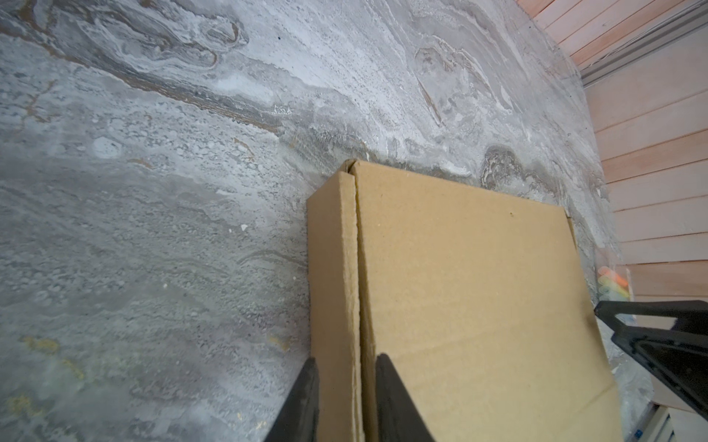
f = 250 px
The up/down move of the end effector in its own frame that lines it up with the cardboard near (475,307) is 2.3 centimeters down.
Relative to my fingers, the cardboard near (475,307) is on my right.
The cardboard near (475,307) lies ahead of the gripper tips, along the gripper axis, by 5.5 centimeters.
